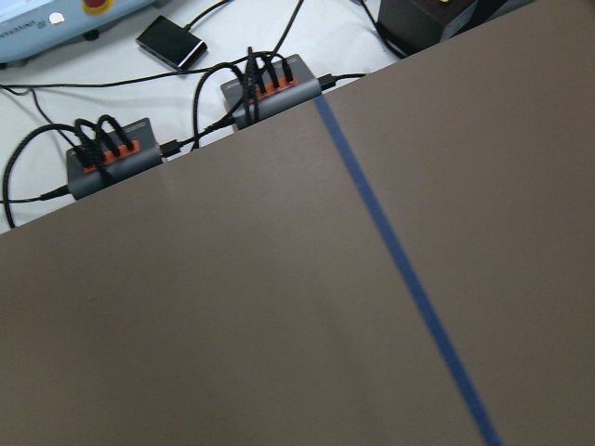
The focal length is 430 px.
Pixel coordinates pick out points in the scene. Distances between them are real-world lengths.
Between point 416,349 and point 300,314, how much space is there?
0.269ft

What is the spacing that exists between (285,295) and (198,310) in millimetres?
63

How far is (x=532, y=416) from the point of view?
0.905 feet

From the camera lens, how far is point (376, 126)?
0.343 meters

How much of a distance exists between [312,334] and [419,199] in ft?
0.419

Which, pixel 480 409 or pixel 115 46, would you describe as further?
pixel 115 46

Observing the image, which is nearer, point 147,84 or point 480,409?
point 480,409

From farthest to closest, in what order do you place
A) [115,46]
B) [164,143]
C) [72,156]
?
[115,46]
[164,143]
[72,156]

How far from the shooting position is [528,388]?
0.921 feet

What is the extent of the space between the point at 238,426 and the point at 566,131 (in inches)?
12.82

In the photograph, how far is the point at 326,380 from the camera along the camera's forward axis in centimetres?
28.9

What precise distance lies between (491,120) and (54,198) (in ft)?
1.411

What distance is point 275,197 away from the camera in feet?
1.083

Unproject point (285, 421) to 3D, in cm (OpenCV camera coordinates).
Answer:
(-0.8, 13.2, 28.3)

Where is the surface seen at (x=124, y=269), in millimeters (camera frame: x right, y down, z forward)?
(-130, 36, 320)

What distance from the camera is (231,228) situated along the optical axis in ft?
1.065

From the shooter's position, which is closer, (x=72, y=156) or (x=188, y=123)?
(x=72, y=156)

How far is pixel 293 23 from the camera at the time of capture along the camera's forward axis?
501 mm

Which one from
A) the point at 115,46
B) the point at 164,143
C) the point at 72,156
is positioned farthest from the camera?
the point at 115,46

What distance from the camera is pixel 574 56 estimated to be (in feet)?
1.156

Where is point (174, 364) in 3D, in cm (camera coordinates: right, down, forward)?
(-8.6, 9.9, 29.8)

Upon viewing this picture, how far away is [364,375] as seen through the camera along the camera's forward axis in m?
0.289

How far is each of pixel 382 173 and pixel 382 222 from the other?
4.0 centimetres
